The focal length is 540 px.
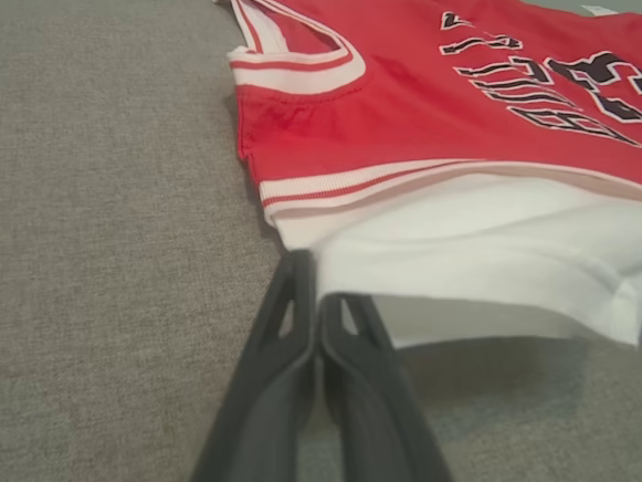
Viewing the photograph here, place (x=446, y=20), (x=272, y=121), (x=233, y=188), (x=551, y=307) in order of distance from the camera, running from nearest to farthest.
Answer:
1. (x=551, y=307)
2. (x=233, y=188)
3. (x=272, y=121)
4. (x=446, y=20)

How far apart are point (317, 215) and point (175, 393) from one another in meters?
0.08

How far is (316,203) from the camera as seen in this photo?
0.19m

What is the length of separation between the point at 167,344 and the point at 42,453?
0.134 feet

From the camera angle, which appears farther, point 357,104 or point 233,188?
point 357,104

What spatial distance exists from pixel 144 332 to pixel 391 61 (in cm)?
19.4

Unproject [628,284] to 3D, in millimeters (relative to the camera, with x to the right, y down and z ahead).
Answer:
(87, 12, 154)

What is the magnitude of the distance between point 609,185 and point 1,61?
0.835 ft

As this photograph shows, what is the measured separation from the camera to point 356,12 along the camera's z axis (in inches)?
12.95

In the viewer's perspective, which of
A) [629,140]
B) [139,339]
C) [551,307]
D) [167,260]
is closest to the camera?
[551,307]

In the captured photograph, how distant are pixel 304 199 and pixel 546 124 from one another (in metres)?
0.14

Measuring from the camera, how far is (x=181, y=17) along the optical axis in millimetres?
307

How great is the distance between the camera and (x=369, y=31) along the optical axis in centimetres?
31.4

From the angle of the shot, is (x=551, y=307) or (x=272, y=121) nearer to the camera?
(x=551, y=307)

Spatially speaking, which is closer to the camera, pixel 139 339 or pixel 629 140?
pixel 139 339

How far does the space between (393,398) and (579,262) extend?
9.3 centimetres

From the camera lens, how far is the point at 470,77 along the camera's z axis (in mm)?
289

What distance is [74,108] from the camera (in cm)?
22.1

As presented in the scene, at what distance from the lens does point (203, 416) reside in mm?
148

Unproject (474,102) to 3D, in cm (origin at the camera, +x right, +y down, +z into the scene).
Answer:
(7.3, -6.7, 25.9)

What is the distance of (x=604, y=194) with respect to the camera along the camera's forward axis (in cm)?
18.1

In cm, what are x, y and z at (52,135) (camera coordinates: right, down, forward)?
(-10.4, -4.1, 20.8)

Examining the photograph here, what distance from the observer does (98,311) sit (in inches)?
6.33
